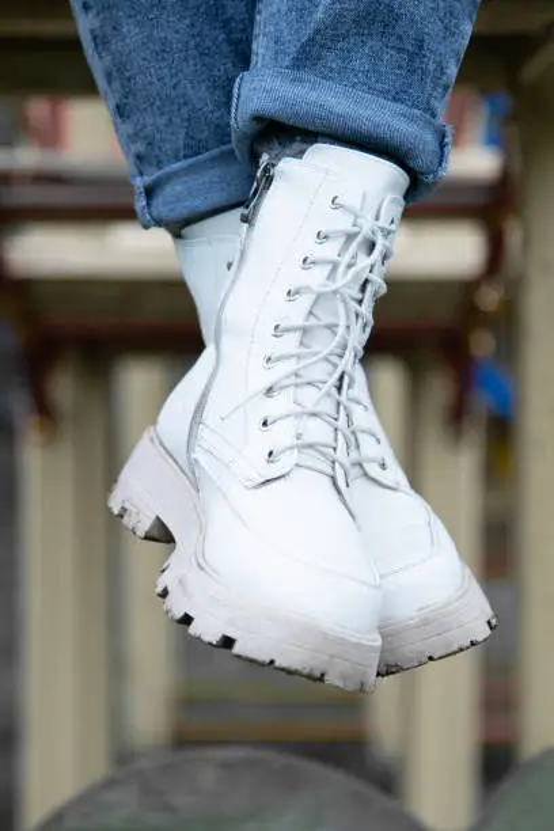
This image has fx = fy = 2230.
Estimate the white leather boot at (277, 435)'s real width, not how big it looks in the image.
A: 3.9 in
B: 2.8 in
A: 3.9 in
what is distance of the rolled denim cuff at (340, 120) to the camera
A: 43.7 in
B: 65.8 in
A: 43.7 in
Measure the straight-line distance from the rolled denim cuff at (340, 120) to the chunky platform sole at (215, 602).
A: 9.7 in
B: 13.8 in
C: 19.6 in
A: 9.7 in
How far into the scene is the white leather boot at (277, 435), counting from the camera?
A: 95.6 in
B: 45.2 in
B: 45.2 in
